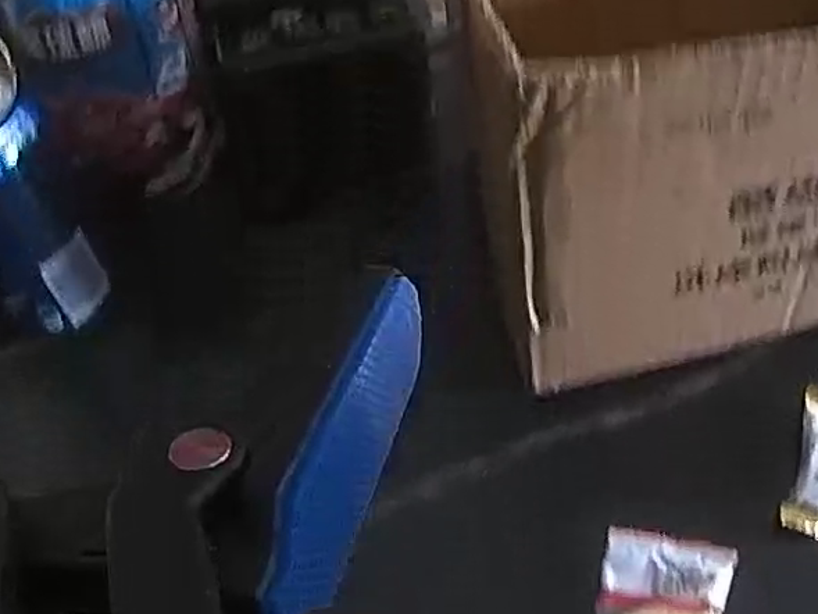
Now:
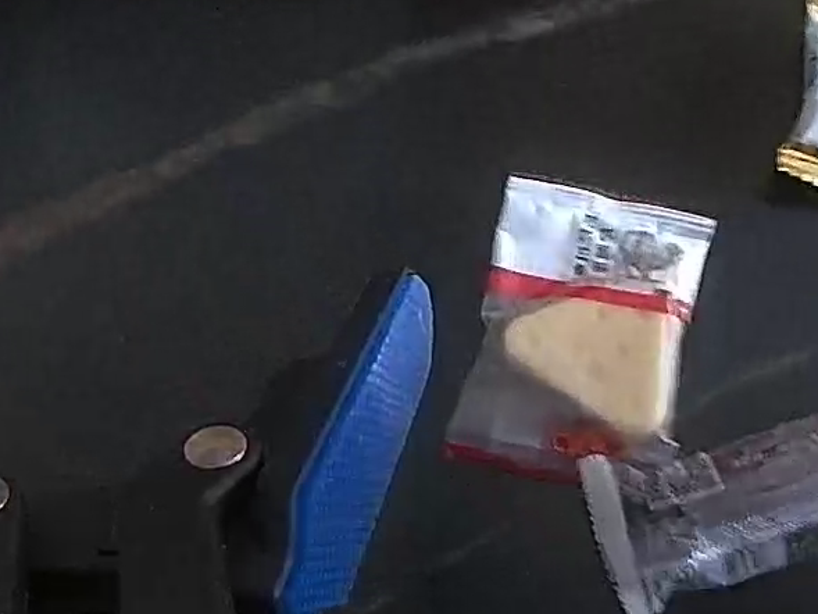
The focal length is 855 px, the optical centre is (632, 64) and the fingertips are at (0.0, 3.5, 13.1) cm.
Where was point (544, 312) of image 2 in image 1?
out of view
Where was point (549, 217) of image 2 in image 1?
[635, 556]
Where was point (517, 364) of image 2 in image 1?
out of view
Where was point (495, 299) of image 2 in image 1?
[603, 607]
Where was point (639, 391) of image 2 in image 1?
out of view
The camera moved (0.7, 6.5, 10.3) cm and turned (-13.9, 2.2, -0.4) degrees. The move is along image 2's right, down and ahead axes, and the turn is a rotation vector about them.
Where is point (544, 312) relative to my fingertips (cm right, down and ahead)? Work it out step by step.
Match in image 1: out of view, so can't triangulate
Estimated depth ≈ 16.1 cm
Right of the camera = (x - centre x) · depth / focal length = (544 - 632) · 16.1 / 855 = -1.7 cm
Down from the camera = (y - centre y) · depth / focal length = (312 - 64) · 16.1 / 855 = 4.7 cm
From the fingertips = (right, down, depth) - fingertips = (-1.7, 4.7, 16.1) - (0.0, 3.5, 13.1) = (-1.7, 1.2, 3.0) cm
Would the fingertips close on that exact spot? no
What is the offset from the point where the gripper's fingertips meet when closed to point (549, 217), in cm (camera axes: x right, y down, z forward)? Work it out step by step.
Match in image 1: (635, 556)
Lens distortion: too large to triangulate
Estimated depth ≈ 17.4 cm
Right of the camera = (x - centre x) · depth / focal length = (549 - 632) · 17.4 / 855 = -1.7 cm
Down from the camera = (y - centre y) · depth / focal length = (217 - 64) · 17.4 / 855 = 3.1 cm
From the fingertips = (right, down, depth) - fingertips = (-1.7, 3.1, 17.4) - (0.0, 3.5, 13.1) = (-1.7, -0.4, 4.3) cm
Would the fingertips close on that exact spot? no
